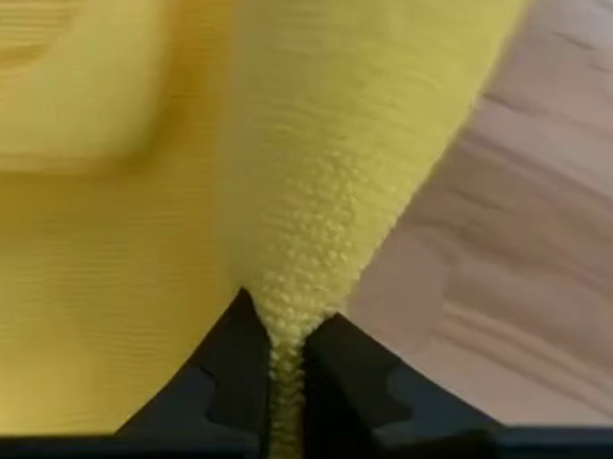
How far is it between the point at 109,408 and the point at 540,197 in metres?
0.144

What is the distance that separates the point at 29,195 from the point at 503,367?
0.151m

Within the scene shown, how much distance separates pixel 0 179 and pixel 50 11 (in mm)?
49

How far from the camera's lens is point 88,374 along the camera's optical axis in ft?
0.541

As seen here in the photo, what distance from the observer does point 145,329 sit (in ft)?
0.539

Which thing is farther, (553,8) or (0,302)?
(553,8)

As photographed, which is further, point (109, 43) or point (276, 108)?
point (109, 43)

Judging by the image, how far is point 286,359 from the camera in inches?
3.55

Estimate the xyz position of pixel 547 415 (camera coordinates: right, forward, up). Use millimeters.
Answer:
(73, 191, -57)

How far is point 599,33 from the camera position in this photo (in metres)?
0.186

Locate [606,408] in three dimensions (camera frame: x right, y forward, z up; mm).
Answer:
(92, 195, -55)

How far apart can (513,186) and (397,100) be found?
0.323 feet

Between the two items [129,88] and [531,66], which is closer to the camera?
[129,88]

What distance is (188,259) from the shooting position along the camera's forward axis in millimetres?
162

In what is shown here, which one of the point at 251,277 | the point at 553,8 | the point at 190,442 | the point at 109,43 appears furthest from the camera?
the point at 553,8

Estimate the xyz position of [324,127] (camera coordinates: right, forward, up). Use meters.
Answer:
(0.003, 0.096, 0.017)

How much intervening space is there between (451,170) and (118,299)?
10.6cm

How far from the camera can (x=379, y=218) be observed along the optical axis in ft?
0.320

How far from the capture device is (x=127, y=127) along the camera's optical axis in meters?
0.155

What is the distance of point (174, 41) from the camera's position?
6.16 inches

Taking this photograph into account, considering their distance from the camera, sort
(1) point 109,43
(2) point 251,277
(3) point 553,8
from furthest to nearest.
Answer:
(3) point 553,8, (1) point 109,43, (2) point 251,277

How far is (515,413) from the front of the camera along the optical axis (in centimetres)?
19.0

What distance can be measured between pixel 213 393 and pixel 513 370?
5.70 inches
